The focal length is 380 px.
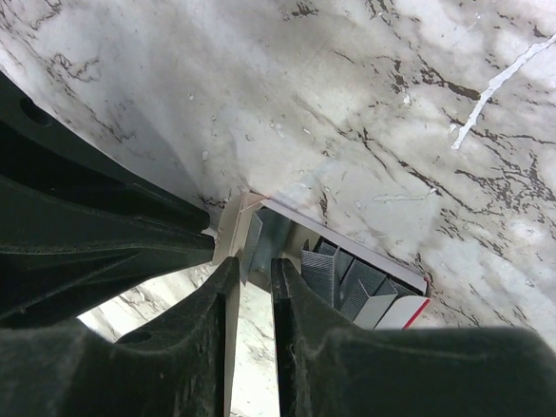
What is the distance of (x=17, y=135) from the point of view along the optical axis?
0.330 ft

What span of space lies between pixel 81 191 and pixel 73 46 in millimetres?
72

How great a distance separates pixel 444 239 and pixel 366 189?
0.031 meters

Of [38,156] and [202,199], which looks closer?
[38,156]

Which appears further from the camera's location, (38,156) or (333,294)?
(333,294)

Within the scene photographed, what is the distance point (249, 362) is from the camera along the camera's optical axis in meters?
0.213

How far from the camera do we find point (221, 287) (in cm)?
10.6

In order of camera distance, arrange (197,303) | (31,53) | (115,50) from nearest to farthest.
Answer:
(197,303)
(115,50)
(31,53)

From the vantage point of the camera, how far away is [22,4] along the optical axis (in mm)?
156

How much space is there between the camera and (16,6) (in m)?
0.158

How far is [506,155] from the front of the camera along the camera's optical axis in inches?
4.12

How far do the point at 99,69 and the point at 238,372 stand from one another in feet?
0.588

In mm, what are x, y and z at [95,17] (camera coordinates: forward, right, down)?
(143, -70, -74)

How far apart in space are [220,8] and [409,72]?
6.3cm

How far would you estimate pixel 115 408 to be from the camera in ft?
0.119

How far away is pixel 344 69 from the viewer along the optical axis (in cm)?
11.3

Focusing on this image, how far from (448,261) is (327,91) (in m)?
0.070

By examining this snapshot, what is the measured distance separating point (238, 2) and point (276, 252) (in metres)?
0.090

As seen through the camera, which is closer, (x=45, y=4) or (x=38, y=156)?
(x=38, y=156)

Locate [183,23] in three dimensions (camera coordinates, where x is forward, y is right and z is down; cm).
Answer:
(12.8, -3.2, -6.3)

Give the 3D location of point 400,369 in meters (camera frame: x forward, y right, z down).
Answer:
(0.032, 0.011, 0.014)

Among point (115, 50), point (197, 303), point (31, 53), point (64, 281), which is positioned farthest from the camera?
point (31, 53)

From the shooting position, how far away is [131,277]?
0.489 feet
